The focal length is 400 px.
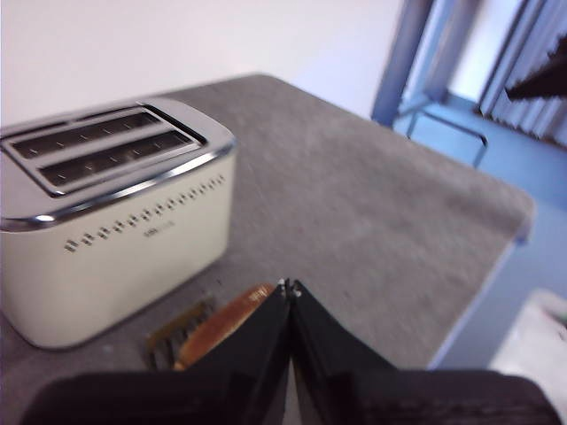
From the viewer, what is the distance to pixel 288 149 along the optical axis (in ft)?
2.669

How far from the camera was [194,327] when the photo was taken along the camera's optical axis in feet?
1.437

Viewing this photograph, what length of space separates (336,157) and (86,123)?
0.499 m

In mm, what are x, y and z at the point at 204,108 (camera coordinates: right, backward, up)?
(-192, -902, 235)

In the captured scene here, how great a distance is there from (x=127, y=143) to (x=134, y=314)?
18.8 centimetres

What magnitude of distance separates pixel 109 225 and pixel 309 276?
10.87 inches

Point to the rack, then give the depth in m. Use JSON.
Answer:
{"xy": [178, 330], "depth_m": 0.432}

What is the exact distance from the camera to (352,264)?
0.568 meters

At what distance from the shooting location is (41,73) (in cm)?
72.7

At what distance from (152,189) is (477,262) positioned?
489mm

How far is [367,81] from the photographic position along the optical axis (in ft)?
5.605

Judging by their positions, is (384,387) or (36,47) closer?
(384,387)

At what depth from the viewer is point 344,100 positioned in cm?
163.2

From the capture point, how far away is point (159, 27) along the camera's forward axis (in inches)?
34.25

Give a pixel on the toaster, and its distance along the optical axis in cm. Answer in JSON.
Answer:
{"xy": [116, 222], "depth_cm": 34.3}

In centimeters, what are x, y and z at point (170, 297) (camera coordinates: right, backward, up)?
(-14.0, -47.4, -9.9)

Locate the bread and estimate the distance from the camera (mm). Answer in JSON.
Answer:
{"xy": [222, 323], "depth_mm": 289}

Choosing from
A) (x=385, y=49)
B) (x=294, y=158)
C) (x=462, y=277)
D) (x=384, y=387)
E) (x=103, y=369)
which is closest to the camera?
(x=384, y=387)

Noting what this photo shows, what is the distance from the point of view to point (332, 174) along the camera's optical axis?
0.758 metres

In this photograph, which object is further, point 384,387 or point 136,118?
point 136,118
